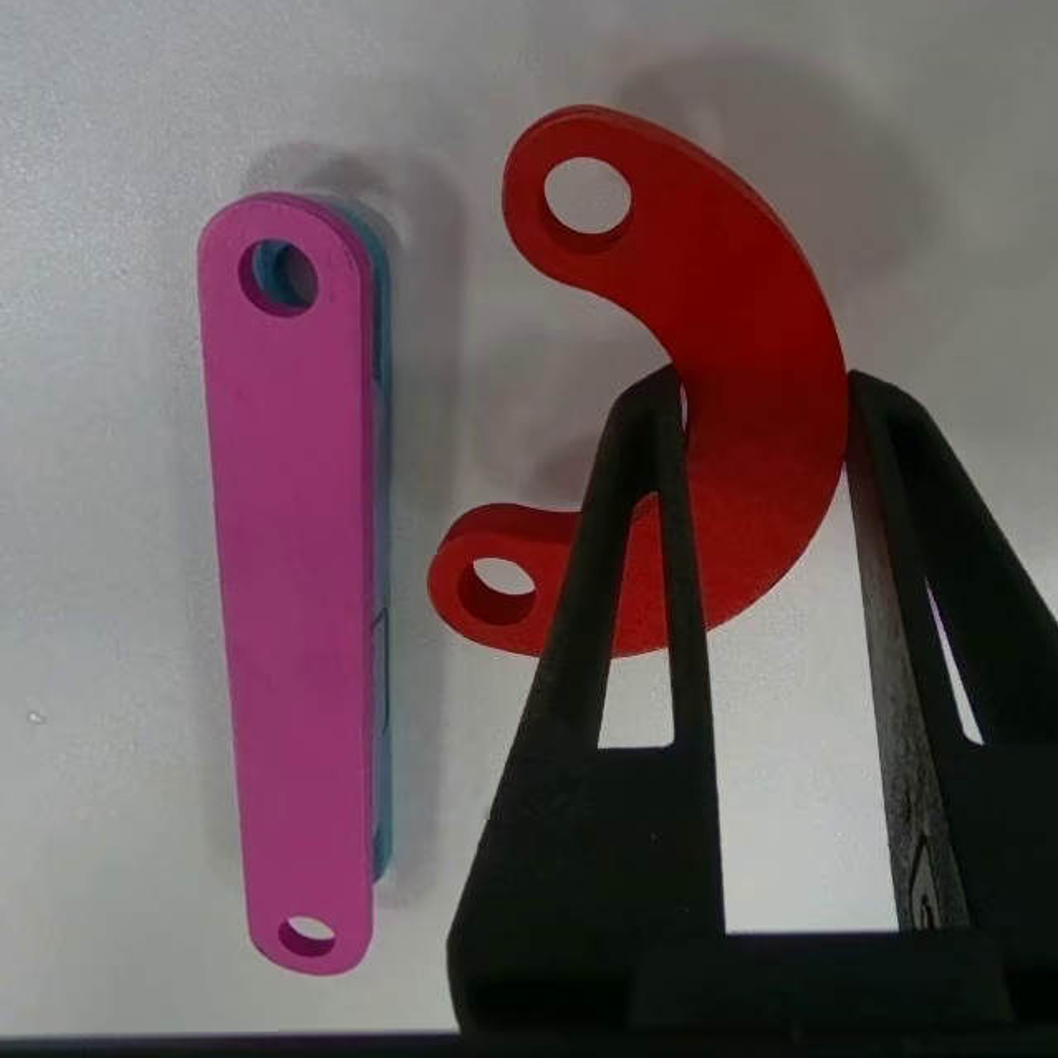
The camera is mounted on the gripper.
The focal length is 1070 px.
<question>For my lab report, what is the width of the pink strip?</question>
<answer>About 2.1cm</answer>
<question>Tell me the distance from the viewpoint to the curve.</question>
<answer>About 12.1cm</answer>
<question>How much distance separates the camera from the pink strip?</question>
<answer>About 14.4cm</answer>
